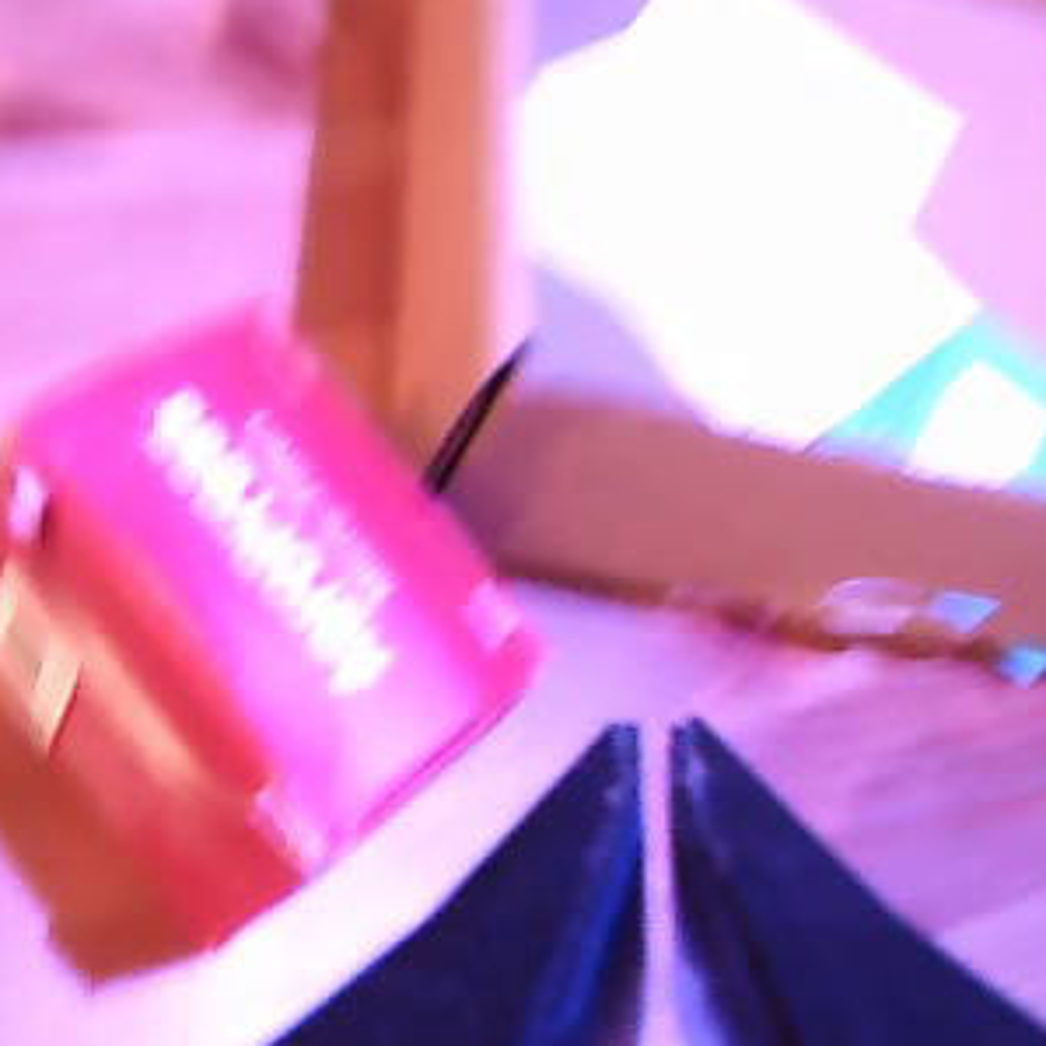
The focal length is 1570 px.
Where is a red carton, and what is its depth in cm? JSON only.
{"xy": [236, 620], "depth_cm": 19.1}
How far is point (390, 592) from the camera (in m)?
0.20
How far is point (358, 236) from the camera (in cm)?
31.8
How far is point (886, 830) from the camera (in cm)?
29.8
